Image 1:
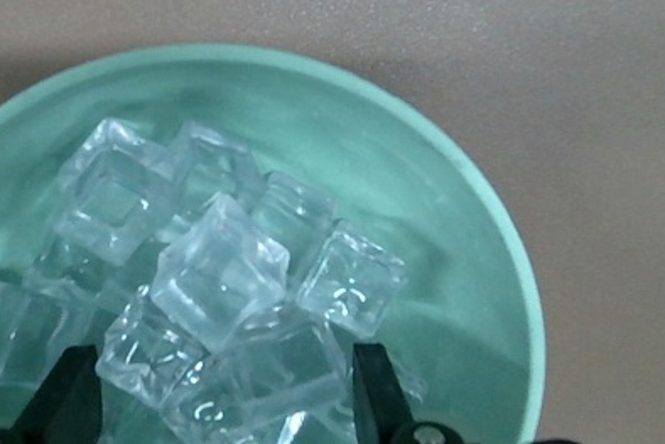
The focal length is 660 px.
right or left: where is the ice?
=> left
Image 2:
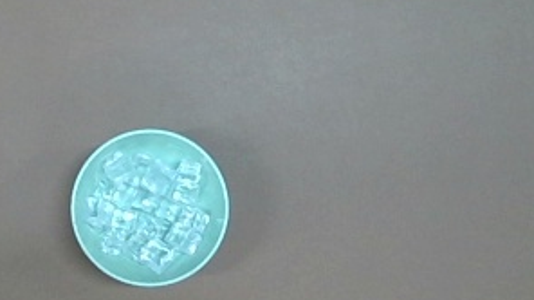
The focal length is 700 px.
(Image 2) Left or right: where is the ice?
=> left
